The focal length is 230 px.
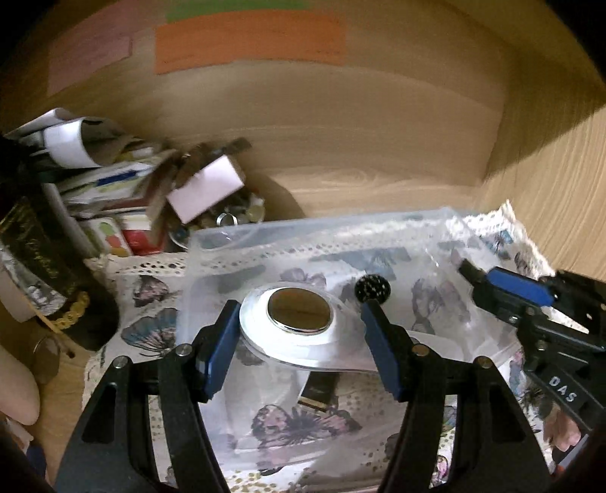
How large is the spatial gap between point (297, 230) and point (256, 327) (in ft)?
0.368

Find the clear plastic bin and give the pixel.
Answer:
(428, 223)

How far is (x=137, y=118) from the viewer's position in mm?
186

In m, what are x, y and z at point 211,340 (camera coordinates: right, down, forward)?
(-0.036, 0.037, 0.081)

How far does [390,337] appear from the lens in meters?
0.082

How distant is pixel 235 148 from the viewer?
22.3 cm

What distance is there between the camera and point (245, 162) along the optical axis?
0.858 feet

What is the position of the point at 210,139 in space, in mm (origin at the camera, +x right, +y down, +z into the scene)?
(-105, -120, 232)

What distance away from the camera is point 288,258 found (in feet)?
0.811

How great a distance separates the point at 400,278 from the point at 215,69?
0.301m

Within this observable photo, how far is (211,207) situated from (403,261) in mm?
219

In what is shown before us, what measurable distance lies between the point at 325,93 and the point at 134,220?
235 mm

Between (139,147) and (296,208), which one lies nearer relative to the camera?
(139,147)

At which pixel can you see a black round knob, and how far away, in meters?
(372, 287), 0.197 meters

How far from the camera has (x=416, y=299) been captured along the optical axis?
217mm

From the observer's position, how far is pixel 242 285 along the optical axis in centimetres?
22.0

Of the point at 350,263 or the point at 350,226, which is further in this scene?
the point at 350,226

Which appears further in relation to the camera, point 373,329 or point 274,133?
point 274,133

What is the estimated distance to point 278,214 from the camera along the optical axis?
320 mm
